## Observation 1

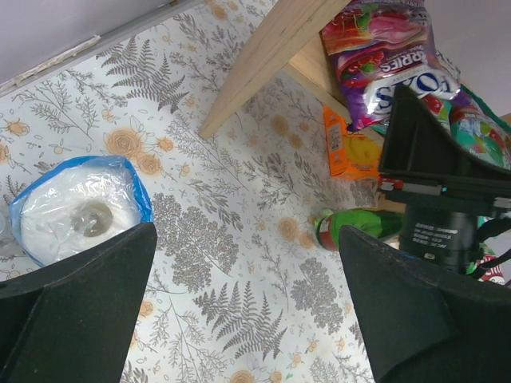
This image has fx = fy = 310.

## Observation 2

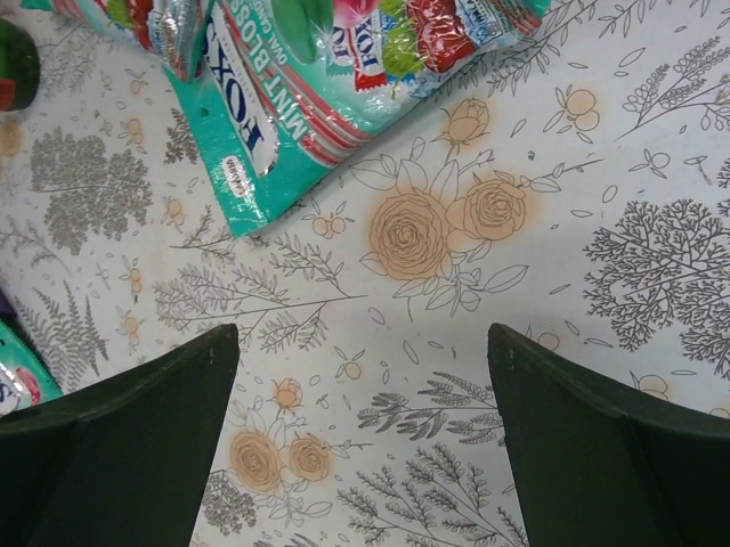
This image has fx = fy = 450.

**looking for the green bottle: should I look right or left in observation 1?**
right

